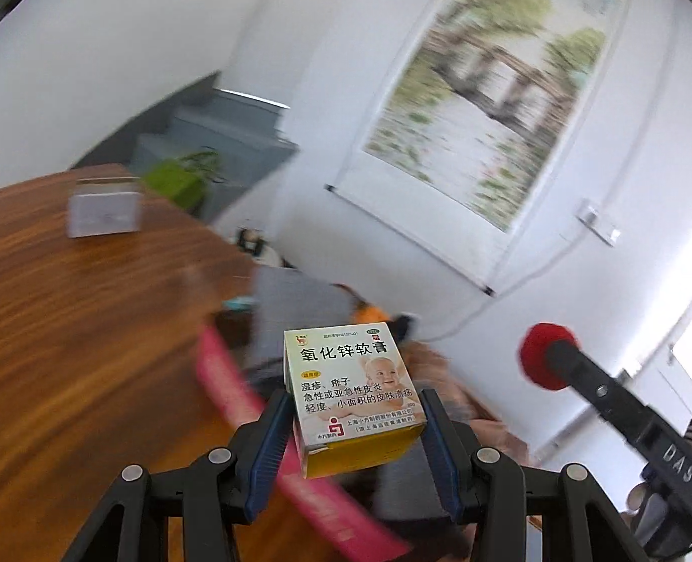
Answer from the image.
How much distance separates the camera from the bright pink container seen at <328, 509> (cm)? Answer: 15.3 cm
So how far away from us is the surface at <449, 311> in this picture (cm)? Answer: 114.3 cm
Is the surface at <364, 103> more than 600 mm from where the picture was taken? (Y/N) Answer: Y
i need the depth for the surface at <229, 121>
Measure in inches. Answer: 59.6 in
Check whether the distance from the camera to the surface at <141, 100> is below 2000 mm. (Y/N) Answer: Y
